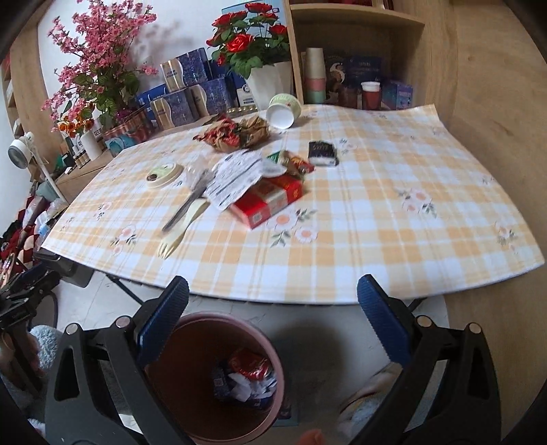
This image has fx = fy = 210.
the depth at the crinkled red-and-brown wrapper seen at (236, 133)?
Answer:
About 393 mm
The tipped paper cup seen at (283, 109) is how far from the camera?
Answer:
About 453 mm
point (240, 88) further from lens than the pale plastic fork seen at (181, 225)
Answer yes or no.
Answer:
Yes
